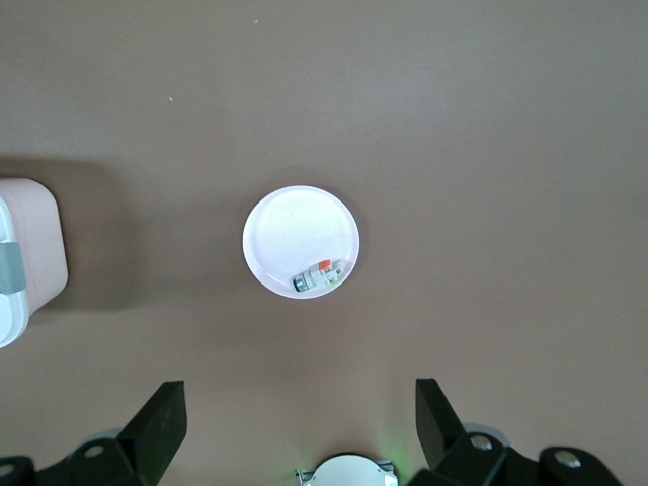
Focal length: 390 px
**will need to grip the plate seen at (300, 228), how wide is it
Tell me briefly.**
0.184m wide.

